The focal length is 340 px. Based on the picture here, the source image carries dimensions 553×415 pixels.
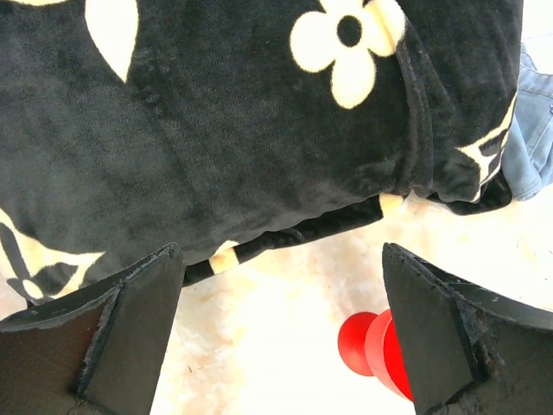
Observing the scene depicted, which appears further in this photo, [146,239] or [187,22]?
[146,239]

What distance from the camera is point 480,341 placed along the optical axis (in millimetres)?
74

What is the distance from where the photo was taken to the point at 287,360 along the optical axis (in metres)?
0.404

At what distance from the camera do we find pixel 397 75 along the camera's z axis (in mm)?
289

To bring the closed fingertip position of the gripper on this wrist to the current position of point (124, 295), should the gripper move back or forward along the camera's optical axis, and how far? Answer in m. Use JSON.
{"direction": "back", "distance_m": 0.055}

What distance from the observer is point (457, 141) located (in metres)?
0.349

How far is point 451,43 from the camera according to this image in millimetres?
300

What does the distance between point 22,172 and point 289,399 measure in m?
0.353

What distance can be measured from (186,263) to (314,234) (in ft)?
0.571

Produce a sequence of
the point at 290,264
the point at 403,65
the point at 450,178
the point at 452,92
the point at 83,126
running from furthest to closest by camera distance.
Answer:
1. the point at 290,264
2. the point at 450,178
3. the point at 452,92
4. the point at 403,65
5. the point at 83,126

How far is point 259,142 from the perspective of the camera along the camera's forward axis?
0.922ft

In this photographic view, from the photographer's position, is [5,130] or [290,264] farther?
[290,264]

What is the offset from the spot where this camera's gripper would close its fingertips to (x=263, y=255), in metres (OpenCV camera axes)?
(-0.024, 0.043, 0.291)

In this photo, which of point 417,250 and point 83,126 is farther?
point 417,250

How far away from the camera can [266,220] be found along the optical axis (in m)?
0.337

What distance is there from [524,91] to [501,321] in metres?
0.594

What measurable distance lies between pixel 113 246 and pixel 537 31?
2.492ft

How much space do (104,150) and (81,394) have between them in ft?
0.731

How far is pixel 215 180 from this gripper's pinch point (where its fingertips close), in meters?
0.153

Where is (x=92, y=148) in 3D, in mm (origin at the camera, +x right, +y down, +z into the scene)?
(-145, -46, 258)

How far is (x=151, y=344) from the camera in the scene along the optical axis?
0.113 meters

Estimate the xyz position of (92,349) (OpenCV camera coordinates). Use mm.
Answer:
(-45, 34, 79)

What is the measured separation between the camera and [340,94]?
11.19 inches

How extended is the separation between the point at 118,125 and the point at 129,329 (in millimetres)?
202

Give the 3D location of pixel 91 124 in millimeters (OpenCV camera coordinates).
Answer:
(-144, -64, 254)

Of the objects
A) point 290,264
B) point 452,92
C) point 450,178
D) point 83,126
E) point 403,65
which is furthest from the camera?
point 290,264

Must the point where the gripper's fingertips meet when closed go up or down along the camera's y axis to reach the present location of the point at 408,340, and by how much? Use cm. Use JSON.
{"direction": "down", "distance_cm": 2.7}
